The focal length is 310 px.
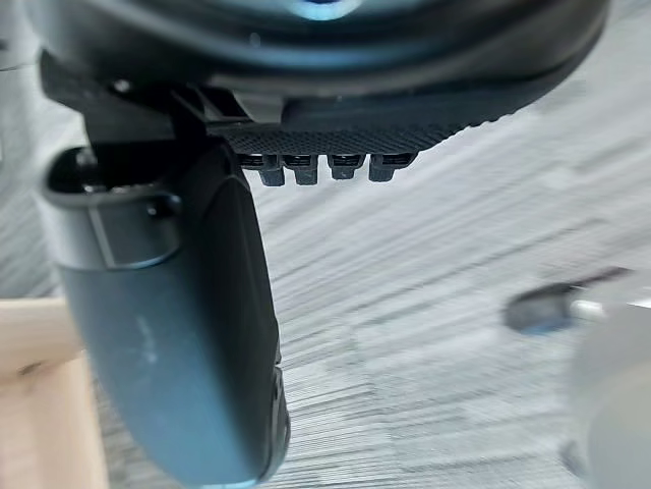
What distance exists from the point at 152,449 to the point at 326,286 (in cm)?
61.4

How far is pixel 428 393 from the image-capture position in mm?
571

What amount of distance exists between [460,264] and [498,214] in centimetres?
10.7

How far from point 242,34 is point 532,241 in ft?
1.891

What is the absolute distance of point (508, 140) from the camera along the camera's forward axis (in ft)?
1.732

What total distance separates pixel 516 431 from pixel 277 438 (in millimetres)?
586

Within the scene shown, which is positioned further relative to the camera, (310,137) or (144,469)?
(144,469)

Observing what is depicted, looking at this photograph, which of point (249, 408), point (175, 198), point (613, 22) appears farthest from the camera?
point (613, 22)

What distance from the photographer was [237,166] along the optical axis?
0.061m

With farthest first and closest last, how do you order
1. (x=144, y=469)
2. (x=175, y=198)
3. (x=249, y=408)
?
1. (x=144, y=469)
2. (x=249, y=408)
3. (x=175, y=198)

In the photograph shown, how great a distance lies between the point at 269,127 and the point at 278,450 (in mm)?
83

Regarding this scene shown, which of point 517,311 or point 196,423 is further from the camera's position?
point 517,311

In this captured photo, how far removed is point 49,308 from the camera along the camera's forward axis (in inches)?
29.09

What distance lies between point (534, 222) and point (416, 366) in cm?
32.6

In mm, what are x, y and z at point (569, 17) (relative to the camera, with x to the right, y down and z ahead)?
(38, -37, 48)

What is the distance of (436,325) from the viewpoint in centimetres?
56.9

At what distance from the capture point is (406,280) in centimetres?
59.7

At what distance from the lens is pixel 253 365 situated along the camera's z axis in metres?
0.065

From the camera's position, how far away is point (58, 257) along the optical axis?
0.046 meters

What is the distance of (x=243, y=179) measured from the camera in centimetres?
6.3

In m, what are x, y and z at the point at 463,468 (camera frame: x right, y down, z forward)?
(0.232, 0.387, 0.537)

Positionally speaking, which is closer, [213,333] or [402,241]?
[213,333]

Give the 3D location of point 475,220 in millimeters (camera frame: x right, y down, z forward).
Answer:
(256, -49, 545)
